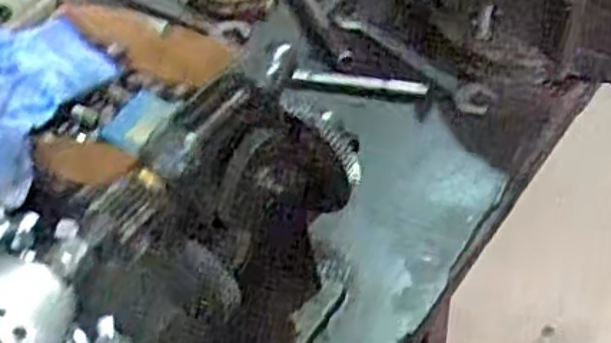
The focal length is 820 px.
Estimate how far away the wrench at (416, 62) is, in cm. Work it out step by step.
Edges: (333, 21), (489, 108)
True size parallel to the image plane ≈ 15.0 cm
Size in the image = sqrt((489 - 333)^2 + (108 - 21)^2) = 179 px
Depth = focal length * true size / size in the image = 820 * 15.0 / 179 = 68.7 cm
